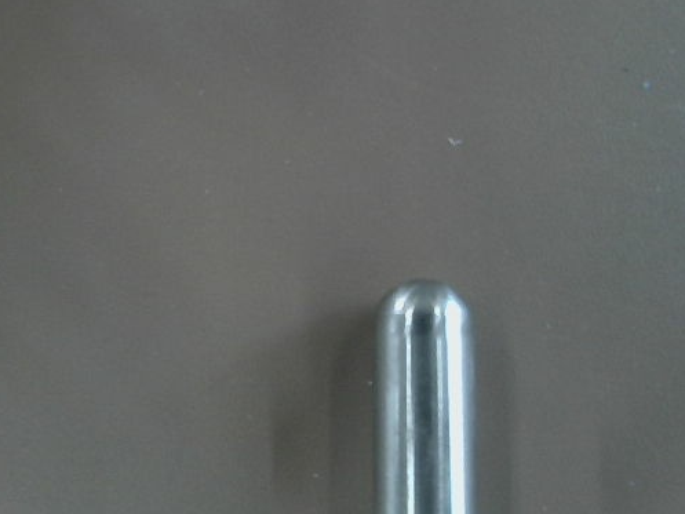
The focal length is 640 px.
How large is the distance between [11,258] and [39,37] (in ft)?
0.212

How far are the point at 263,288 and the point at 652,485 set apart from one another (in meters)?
0.112

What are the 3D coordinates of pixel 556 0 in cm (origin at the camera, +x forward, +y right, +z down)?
(17.1, 5.7, -6.9)

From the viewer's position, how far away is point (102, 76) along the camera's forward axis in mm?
180

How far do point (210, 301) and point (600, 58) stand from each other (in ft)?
0.404

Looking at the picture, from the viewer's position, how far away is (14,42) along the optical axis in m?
0.182

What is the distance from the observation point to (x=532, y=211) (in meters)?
0.171

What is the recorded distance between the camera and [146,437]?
0.581 ft

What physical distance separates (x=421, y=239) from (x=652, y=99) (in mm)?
70

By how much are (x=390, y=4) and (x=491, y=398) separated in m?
0.109

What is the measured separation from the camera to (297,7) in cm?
17.6

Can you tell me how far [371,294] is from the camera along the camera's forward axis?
17.4cm

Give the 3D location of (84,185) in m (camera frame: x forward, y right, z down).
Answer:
(0.179, -0.074, -0.020)

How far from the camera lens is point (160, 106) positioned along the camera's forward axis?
0.178 meters

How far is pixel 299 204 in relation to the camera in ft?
0.575

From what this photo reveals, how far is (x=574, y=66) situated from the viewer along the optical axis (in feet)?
0.561

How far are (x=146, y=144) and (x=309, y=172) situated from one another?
0.047 m

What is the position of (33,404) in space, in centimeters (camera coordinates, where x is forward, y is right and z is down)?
(17.9, -8.7, 4.2)
